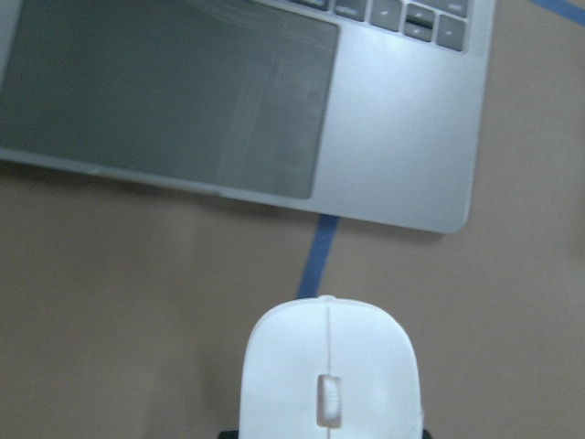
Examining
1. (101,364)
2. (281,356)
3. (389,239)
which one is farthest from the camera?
(389,239)

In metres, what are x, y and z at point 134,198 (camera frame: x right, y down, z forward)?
(-0.071, -0.010, 0.190)

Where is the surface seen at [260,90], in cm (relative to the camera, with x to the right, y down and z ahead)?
(-1.5, -6.1, 19.9)

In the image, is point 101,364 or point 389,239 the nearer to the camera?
point 101,364

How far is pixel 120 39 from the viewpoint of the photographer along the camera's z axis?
0.611ft

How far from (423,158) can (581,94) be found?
0.117 metres

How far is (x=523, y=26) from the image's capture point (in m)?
0.243

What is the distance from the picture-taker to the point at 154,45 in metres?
0.189

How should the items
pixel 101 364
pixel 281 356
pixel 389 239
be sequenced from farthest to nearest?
pixel 389 239 → pixel 101 364 → pixel 281 356

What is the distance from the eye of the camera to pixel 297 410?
0.420 ft

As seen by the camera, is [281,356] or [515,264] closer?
[281,356]

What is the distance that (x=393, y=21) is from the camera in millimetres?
215

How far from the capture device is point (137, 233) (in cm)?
19.1

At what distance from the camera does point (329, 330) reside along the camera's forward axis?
13.1 centimetres

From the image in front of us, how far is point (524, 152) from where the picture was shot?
0.239 meters

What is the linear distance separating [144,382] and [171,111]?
122 mm

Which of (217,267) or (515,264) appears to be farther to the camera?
(515,264)

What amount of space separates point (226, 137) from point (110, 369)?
0.378 feet

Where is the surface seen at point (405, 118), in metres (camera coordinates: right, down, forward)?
(0.057, -0.052, 0.215)

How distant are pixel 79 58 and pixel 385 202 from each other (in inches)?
6.04

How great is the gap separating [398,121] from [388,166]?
2.4 centimetres

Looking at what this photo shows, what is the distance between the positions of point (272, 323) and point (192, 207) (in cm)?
8.3

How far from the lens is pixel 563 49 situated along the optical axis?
24.8cm
